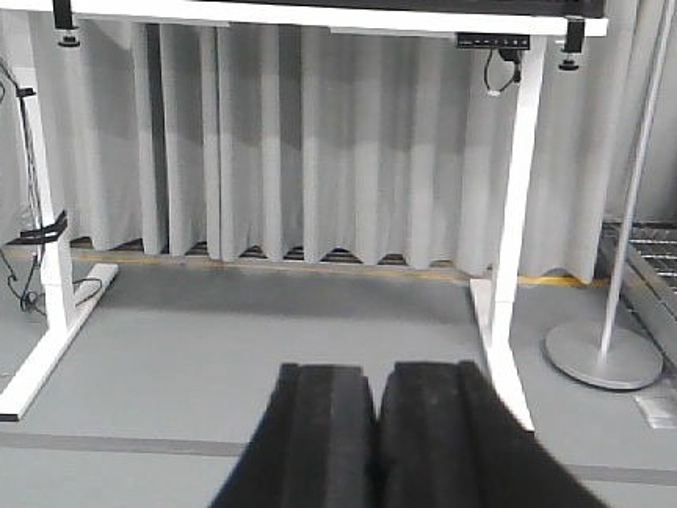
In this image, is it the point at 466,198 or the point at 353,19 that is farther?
the point at 466,198

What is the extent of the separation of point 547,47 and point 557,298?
69.1 centimetres

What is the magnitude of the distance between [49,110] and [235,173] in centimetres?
58.5

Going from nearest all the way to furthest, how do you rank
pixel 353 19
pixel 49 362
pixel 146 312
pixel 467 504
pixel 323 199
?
pixel 467 504 → pixel 353 19 → pixel 49 362 → pixel 146 312 → pixel 323 199

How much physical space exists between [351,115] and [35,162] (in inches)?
32.37

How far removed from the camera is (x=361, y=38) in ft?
6.552

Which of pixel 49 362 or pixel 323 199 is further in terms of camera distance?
pixel 323 199

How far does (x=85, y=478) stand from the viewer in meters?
1.479

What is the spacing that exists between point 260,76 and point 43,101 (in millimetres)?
589

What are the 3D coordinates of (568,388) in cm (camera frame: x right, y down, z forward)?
(52.4, 30.6, 177.1)

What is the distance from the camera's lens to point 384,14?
130.7 cm

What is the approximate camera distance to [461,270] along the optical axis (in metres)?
2.286

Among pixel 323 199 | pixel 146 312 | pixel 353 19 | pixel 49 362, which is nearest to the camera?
pixel 353 19

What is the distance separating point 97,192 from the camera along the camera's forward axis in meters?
2.236

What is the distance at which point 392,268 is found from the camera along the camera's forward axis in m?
2.279

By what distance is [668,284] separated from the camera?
187.3 cm

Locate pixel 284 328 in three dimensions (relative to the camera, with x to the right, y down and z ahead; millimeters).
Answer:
(-136, 189, 1990)

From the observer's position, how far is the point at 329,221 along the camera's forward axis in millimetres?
2263

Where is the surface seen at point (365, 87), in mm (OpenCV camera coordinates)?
(73, -447, 2056)

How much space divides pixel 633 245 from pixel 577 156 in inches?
11.36

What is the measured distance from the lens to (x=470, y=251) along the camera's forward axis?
224.9 centimetres

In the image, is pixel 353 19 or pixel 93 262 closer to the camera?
pixel 353 19

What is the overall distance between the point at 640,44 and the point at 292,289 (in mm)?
1153
